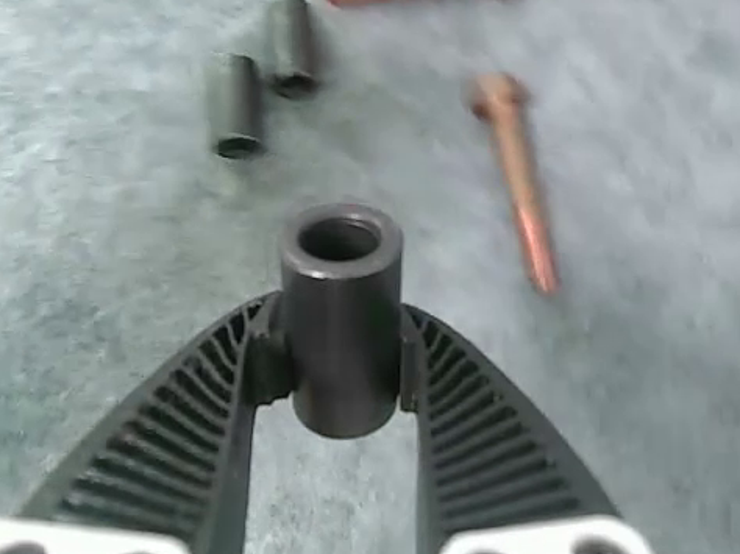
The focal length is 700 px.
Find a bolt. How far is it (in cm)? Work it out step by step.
Location: (498, 97)
Opposite edges: (494, 74), (524, 259)
Span in the image = √((524 − 494)² + (259 − 74)²) = 187 px
Real span ≈ 6.4 cm
Depth = focal length × real span / span in the image = 700 × 6.4 / 187 = 24.0 cm
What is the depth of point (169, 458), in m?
0.088
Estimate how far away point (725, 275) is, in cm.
22.6
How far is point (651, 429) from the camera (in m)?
0.213
